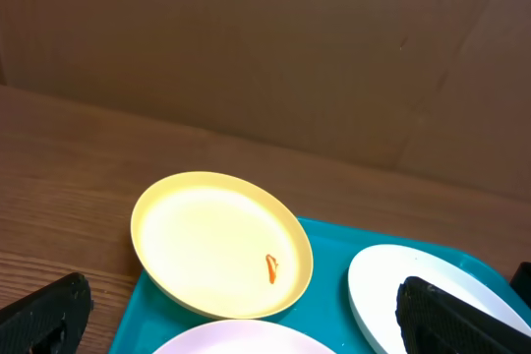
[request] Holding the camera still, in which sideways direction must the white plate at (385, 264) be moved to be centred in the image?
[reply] left
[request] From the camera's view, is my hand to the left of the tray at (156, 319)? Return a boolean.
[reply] false
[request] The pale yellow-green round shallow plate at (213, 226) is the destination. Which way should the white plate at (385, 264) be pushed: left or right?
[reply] left
